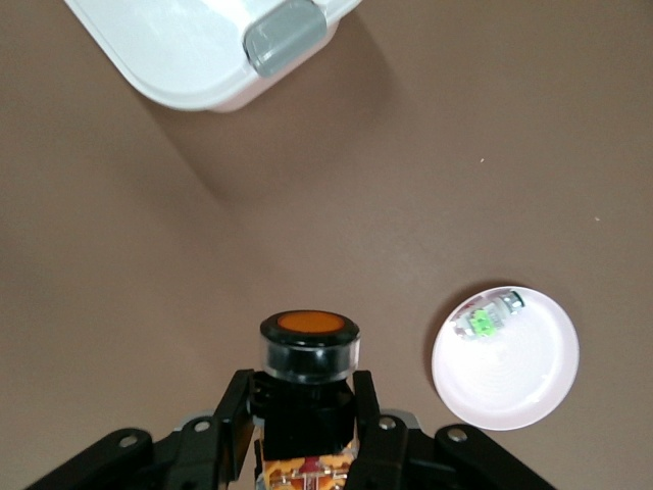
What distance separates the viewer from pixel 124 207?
458 mm

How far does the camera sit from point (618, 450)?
0.522 metres

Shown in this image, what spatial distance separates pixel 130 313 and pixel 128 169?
170 millimetres

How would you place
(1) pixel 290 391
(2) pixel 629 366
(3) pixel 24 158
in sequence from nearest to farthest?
(1) pixel 290 391
(3) pixel 24 158
(2) pixel 629 366

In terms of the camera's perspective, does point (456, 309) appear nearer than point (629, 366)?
Yes

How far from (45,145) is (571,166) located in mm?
623

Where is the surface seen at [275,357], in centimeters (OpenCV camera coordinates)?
(-1.7, 3.6, 12.8)

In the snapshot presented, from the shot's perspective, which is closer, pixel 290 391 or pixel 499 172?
pixel 290 391

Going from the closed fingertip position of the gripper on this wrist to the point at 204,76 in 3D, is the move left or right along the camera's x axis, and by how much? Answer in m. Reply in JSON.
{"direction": "left", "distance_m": 0.085}

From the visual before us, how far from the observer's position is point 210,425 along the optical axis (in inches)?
4.58

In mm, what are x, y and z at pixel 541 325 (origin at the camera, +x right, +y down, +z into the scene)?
(267, 99, 493)

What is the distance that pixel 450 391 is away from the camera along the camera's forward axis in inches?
19.47

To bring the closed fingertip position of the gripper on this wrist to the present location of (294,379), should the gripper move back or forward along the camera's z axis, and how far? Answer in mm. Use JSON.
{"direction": "back", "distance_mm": 38}

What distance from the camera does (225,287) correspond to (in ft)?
1.552

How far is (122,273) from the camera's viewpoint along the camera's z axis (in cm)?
46.5

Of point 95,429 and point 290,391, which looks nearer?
point 290,391

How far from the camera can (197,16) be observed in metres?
0.299

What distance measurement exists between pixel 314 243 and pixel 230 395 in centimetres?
34.2

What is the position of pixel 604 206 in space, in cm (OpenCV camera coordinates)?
(34.4, -5.0, 48.9)

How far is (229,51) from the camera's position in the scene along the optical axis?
0.990ft

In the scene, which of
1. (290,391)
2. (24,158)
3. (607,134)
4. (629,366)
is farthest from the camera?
(629,366)

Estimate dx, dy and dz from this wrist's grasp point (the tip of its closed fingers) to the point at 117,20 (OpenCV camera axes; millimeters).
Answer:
(-150, -231, 133)

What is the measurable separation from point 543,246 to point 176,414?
0.502 metres

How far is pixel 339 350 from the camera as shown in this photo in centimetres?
12.7

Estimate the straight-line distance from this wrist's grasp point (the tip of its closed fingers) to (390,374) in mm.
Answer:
357

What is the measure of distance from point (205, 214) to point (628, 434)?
0.616 metres

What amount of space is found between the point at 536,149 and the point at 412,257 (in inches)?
7.86
